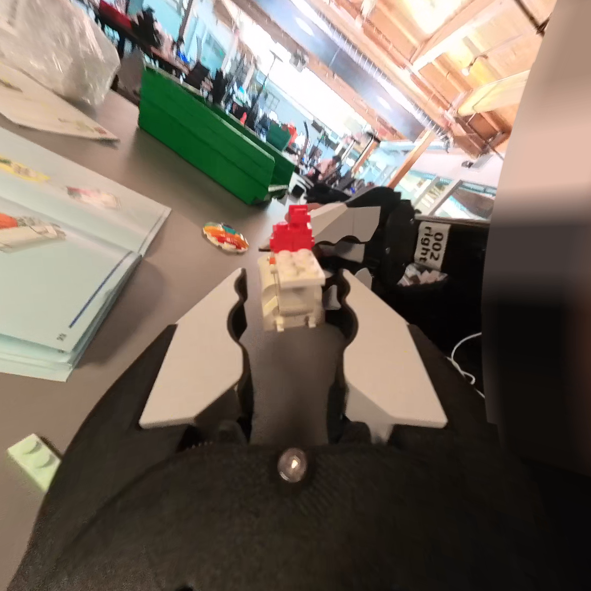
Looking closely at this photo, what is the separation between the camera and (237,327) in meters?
0.10

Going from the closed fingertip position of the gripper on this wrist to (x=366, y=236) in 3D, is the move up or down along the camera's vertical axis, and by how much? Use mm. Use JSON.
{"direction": "up", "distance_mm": 30}

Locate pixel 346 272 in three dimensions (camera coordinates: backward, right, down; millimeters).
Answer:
(-128, 26, -12)

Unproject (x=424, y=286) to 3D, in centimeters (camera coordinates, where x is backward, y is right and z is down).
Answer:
(-36.1, 18.7, -1.3)

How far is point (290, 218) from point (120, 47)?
484.3cm

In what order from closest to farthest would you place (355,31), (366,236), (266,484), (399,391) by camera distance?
(266,484) → (399,391) → (366,236) → (355,31)

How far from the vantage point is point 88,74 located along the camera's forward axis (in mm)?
370

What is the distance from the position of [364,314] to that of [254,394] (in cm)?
12.4

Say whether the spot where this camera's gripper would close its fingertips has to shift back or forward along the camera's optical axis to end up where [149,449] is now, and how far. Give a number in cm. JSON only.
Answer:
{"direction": "back", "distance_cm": 9.6}

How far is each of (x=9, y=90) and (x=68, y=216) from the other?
26.6cm

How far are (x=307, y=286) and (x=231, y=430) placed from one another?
0.224 ft

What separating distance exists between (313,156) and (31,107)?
4869 millimetres

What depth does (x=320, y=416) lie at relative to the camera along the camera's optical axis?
20.6cm

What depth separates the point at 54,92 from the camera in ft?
1.17

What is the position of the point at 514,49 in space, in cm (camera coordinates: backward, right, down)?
(-328.2, 289.9, -326.1)

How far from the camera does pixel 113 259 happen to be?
0.17 meters

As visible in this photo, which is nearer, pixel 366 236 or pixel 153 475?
pixel 153 475

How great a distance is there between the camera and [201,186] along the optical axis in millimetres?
448

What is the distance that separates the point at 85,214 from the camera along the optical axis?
0.710 feet

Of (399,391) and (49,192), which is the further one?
(49,192)

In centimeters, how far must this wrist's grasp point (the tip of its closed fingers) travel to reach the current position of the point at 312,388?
12.5

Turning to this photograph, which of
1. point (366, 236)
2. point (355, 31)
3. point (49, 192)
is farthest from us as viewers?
point (355, 31)

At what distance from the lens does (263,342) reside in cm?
23.4

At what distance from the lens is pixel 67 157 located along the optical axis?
0.27 meters

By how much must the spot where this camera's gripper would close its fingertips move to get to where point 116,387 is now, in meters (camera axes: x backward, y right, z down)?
(0.083, -0.050, 0.041)

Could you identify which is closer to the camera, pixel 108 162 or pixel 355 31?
pixel 108 162

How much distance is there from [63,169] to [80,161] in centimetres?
4.1
